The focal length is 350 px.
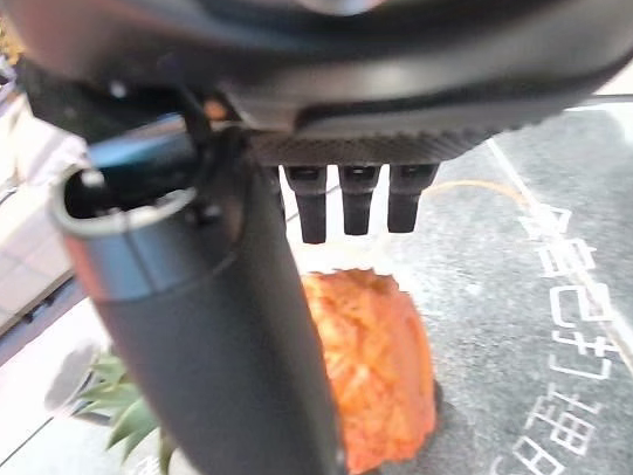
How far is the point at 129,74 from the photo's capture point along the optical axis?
0.155 ft

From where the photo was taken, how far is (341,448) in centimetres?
8.6

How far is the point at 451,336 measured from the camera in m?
0.19

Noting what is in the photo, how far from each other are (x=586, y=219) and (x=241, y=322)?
0.661 ft

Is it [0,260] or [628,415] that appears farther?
[0,260]

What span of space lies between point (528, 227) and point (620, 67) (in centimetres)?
16.9

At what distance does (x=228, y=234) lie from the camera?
50 mm

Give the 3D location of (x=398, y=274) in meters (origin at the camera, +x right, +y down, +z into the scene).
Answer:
(0.055, 0.025, 0.234)

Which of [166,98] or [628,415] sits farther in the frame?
[628,415]

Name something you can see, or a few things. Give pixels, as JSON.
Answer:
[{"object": "pineapple", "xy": [376, 357]}]

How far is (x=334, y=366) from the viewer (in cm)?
11.2

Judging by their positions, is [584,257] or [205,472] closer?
[205,472]

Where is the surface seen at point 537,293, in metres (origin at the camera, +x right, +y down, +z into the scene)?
(0.113, 0.029, 0.177)

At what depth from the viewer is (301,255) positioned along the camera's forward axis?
0.30m

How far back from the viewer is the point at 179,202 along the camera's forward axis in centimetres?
4.7

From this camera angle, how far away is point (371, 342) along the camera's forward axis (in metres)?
0.12

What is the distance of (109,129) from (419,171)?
9.0 centimetres
